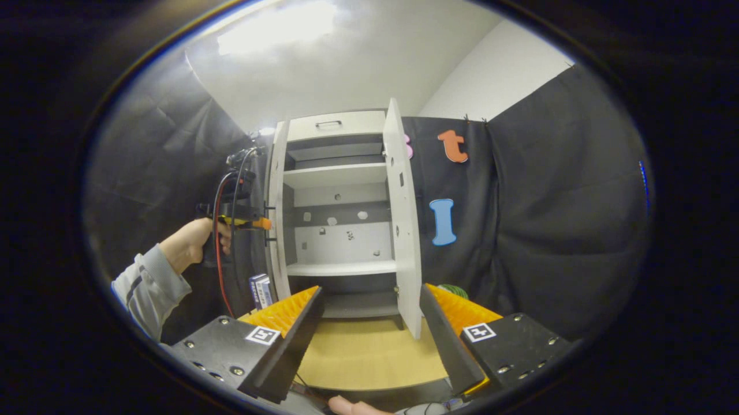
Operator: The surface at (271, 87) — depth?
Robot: That's 1.463 m.
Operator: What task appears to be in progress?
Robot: A hand-held or robotic gripper appears to be positioned for working with a cabinet.
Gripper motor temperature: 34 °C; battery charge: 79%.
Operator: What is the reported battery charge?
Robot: The reported battery charge is 79%.
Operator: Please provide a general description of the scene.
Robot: A wide-angle view shows a tall, pale cabinet with an open door and interior shelves, surrounded by black fabric. Two dark gripper jaws with orange inner parts extend from the bottom of the view, and a person's hand holds a black and orange object on the left. Colourful letter-shaped pieces are visible on the dark fabric to the right.
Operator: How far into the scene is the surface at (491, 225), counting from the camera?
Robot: Depth: 1.039 m.
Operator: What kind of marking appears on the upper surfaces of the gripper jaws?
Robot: Each jaw bears a square black-and-white marker resembling a fiducial tag.
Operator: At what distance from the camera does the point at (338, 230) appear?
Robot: Its depth is about 1.000 m.
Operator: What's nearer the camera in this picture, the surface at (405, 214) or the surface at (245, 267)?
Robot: Looks like the surface at (405, 214).
